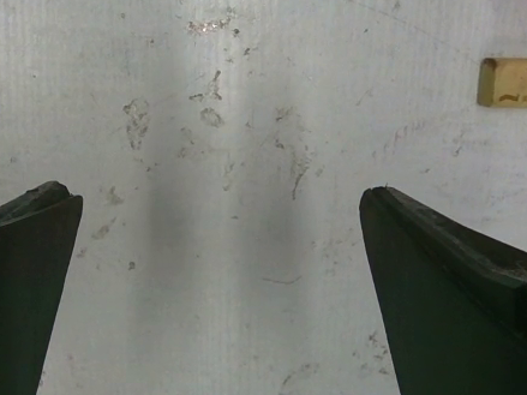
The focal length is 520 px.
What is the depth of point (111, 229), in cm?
23.2
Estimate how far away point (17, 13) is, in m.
0.212
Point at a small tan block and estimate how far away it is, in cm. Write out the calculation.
Location: (519, 82)
Edge pixels: (520, 59), (520, 107)
Size in the image = 107 - 59 = 48 px
Actual size: about 2.1 cm
Distance = focal length * actual size / size in the image = 520 * 2.1 / 48 = 22.8 cm
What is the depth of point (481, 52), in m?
0.235
